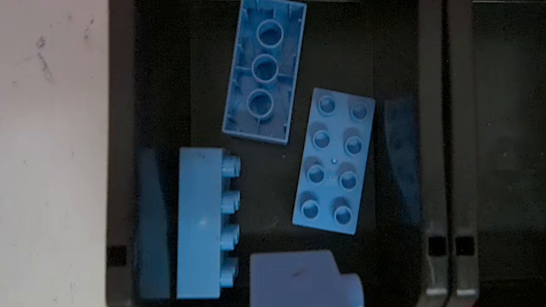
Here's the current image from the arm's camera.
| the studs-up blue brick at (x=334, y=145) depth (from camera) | 21.1 centimetres. |
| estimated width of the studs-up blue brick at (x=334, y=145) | 3.1 centimetres. |
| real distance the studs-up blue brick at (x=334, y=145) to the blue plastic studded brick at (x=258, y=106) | 4.2 centimetres. |
